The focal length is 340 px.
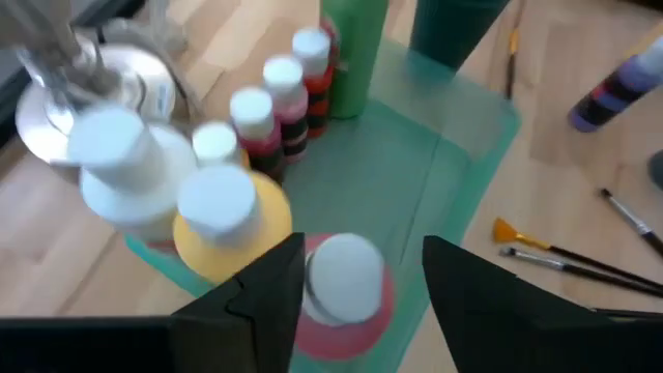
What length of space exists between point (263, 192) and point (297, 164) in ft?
0.561

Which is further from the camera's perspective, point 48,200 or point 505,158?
point 505,158

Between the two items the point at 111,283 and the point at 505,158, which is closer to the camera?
the point at 111,283

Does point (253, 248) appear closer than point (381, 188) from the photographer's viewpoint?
Yes

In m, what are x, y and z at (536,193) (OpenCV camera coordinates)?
(0.191, 0.003, 0.315)

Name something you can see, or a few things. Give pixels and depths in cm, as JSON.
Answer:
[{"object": "white cap", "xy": [347, 274], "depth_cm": 10.4}]

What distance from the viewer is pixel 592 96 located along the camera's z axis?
0.326 meters

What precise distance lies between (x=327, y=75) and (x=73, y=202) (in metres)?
0.238

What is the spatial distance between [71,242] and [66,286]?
3.5cm

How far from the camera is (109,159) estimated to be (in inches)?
4.56

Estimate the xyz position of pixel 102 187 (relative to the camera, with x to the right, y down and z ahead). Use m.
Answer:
(-0.091, -0.001, 0.130)

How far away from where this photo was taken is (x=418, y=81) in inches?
12.17

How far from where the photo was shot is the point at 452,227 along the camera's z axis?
29.4 cm

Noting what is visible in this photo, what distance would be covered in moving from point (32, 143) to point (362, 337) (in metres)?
0.300

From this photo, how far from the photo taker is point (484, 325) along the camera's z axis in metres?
0.071

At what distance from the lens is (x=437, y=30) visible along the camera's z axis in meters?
0.291

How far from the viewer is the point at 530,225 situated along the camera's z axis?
0.301 m

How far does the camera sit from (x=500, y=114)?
282 mm
